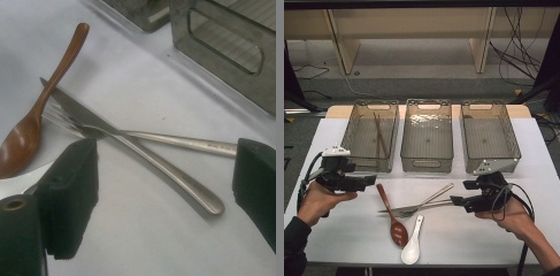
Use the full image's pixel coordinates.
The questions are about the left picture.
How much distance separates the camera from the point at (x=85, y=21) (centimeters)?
34.8cm

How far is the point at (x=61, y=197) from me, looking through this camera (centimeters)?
6.7cm

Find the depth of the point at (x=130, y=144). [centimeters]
22.1cm

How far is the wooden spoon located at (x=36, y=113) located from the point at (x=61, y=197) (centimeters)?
20.0cm

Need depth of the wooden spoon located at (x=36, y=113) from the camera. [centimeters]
24.6cm

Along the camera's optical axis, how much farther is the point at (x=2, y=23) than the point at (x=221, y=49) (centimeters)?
11.8cm

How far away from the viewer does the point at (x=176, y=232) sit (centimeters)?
18.4cm

